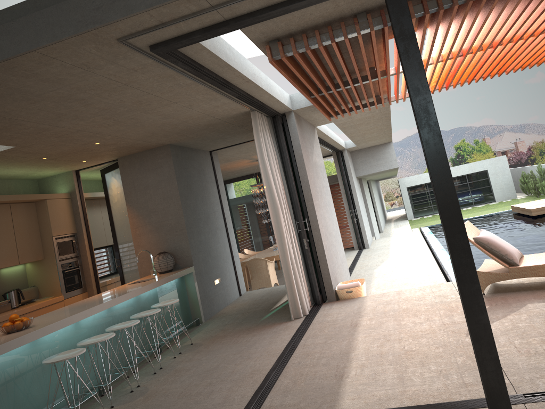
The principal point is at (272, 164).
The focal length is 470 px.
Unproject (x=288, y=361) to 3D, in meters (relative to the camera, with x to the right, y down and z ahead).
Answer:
(0.16, 1.98, 4.75)

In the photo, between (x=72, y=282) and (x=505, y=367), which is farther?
(x=72, y=282)

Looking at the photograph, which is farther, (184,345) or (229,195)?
(229,195)

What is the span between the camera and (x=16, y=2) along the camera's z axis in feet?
13.0

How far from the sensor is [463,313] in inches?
200

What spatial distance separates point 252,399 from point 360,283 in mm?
3978

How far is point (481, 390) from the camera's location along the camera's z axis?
3.25 m

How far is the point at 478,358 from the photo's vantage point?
2.85m

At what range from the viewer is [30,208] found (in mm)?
7613

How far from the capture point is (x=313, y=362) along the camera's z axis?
15.0 feet

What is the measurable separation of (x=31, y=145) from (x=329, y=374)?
4.48 metres

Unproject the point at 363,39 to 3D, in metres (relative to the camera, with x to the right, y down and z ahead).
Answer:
(0.90, -1.24, 4.66)

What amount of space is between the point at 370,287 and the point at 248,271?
416 centimetres

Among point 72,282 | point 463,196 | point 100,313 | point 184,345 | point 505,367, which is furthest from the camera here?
point 463,196

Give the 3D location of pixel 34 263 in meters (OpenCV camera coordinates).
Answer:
(-3.90, 1.62, 7.70)

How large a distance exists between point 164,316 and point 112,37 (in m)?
4.59

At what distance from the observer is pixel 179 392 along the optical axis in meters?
4.49

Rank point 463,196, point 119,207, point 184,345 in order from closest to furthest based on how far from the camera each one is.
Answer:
point 184,345, point 119,207, point 463,196

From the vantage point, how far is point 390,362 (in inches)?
163

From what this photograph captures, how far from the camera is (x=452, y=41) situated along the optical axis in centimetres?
479

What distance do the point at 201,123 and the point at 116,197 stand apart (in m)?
2.72

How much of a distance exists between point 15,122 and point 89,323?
231 cm

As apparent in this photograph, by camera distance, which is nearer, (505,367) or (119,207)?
(505,367)
